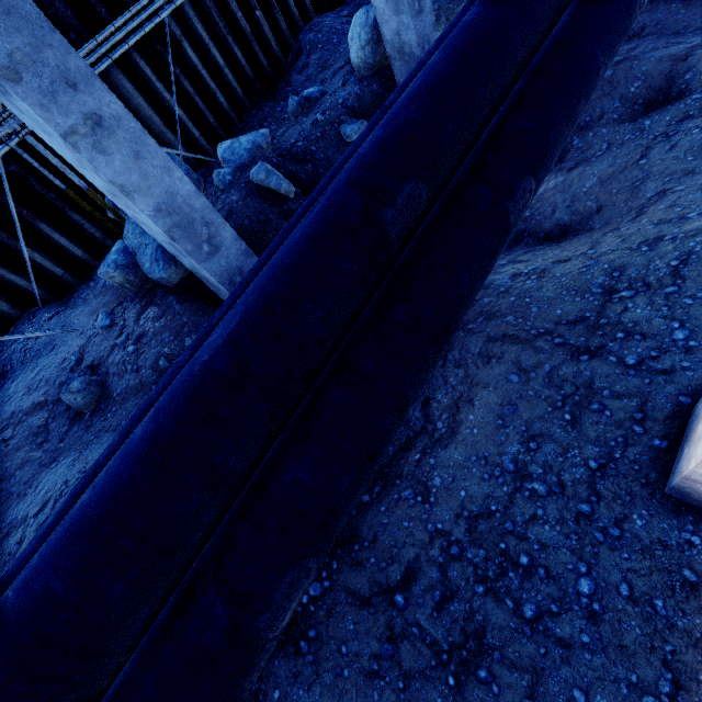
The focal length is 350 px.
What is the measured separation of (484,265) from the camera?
8.63 feet

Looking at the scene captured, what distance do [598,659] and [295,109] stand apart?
9.11m

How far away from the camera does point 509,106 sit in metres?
3.08

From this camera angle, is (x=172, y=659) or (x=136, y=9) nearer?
(x=172, y=659)

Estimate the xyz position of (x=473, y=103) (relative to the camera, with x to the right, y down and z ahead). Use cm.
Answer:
(88, -179, 254)

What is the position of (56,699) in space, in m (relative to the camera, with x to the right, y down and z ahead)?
(-1.28, 1.51, 1.52)

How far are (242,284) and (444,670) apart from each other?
3.39 meters

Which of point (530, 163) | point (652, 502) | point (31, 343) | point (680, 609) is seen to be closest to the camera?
point (680, 609)

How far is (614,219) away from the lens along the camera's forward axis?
4340 millimetres

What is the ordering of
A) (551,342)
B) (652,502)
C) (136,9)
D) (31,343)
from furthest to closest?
(31,343) > (136,9) > (551,342) > (652,502)

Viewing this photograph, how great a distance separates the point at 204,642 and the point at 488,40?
4.31 metres

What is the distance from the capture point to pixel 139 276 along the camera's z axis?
5.28m

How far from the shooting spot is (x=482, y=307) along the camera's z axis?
3.72 meters

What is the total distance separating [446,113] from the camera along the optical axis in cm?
243

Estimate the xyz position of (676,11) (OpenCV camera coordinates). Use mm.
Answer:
(5147, -5372, 5555)

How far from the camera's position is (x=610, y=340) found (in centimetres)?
288

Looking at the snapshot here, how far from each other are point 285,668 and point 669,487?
2779 millimetres

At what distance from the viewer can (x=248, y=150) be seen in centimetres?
634

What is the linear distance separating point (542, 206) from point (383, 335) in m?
4.40

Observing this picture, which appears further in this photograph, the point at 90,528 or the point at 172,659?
the point at 172,659

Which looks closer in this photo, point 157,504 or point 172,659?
point 157,504

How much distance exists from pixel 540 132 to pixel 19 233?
7.88 meters

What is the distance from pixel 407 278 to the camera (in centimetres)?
251
